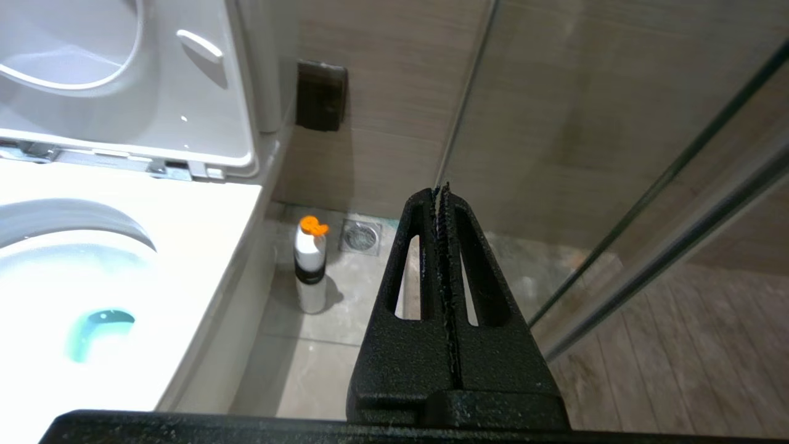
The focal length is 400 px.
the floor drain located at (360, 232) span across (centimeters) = 9.3
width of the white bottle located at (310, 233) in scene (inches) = 2.1
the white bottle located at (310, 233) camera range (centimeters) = 67.1
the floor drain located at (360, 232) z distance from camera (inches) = 39.8
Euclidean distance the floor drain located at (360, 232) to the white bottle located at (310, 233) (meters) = 0.344
